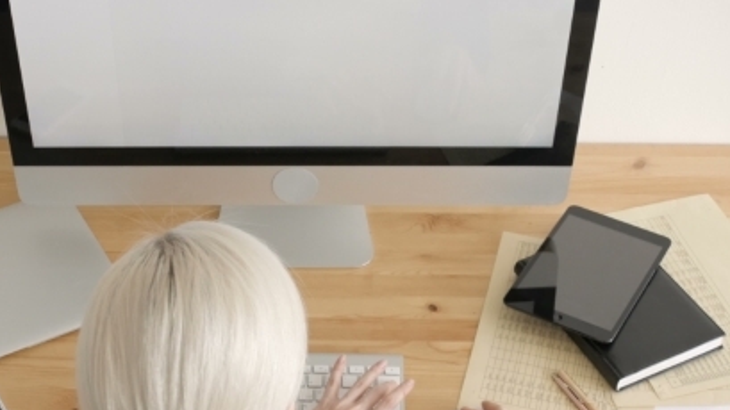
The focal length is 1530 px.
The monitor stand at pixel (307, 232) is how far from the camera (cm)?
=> 196.9 cm
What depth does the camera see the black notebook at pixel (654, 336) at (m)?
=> 1.818 m
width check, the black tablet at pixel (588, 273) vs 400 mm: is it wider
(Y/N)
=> N
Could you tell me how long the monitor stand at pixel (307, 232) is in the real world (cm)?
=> 20.1 cm
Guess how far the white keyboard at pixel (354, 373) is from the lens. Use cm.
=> 182.7 cm
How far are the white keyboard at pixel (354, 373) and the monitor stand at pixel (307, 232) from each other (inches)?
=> 9.1 in
